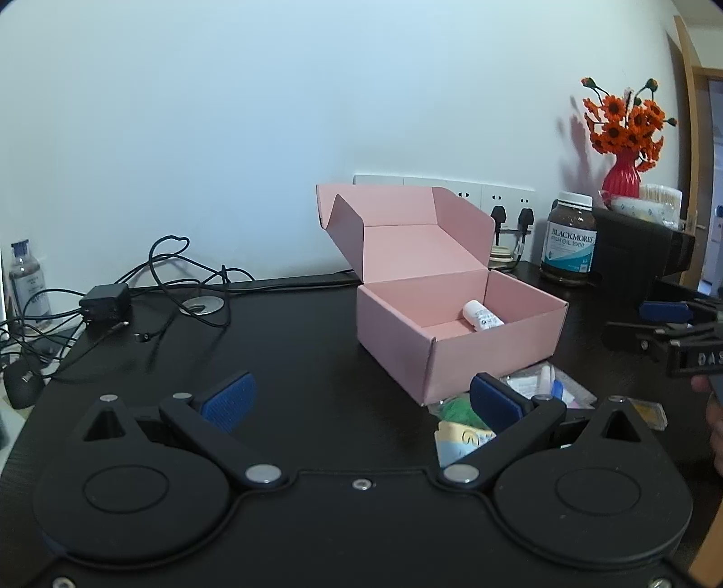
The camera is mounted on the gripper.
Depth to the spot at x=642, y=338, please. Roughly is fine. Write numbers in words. sixteen centimetres
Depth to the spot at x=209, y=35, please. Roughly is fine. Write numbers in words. thirty-six centimetres
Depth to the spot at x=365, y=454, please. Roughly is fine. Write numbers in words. twenty centimetres
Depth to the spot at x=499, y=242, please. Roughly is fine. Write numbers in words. sixty-six centimetres
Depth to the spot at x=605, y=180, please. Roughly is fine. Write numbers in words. sixty-three centimetres
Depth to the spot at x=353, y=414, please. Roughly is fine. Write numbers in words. twenty-three centimetres
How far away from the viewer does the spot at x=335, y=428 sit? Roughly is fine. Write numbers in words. twenty-two centimetres
